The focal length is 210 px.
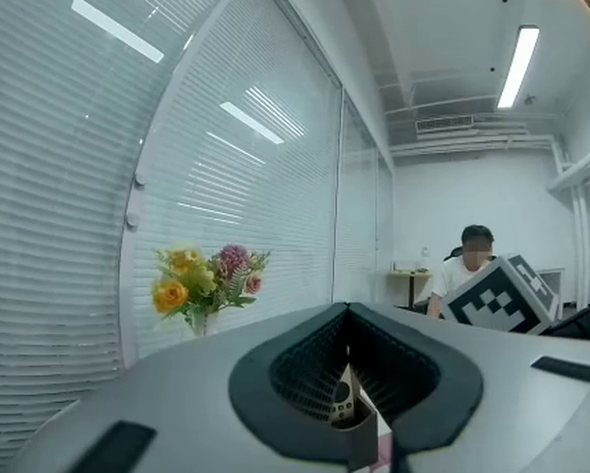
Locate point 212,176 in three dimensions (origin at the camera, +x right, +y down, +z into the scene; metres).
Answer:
(-0.261, -0.178, 0.630)

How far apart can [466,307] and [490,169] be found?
12.386ft

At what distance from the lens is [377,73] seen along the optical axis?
6.634 feet

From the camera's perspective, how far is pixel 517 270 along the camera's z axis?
9.8cm

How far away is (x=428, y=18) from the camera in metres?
1.082

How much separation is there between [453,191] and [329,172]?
2646mm

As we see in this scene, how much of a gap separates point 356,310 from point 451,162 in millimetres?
3743

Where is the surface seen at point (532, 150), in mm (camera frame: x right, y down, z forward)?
(3810, -1294, 1789)

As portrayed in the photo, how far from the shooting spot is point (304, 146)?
1.023 metres

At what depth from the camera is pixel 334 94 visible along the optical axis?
4.243ft

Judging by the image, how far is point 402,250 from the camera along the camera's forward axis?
3005mm

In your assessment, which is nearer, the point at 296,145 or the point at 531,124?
the point at 296,145

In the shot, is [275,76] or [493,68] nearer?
[275,76]

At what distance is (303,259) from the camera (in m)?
1.047

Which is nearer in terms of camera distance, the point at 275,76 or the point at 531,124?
the point at 275,76

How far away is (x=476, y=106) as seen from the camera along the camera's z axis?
6.394 ft

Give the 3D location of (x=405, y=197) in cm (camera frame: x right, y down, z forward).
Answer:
(178.7, -62.0, 302.3)

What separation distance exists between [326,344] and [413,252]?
3.362 m

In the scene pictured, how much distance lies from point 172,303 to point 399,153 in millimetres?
3481

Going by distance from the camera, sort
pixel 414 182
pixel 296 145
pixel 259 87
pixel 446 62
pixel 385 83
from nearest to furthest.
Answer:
pixel 259 87
pixel 296 145
pixel 446 62
pixel 385 83
pixel 414 182

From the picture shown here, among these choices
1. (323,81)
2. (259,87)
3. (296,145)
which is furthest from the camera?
(323,81)

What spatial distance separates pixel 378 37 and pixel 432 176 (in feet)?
7.418

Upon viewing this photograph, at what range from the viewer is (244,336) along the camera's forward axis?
8.0 cm
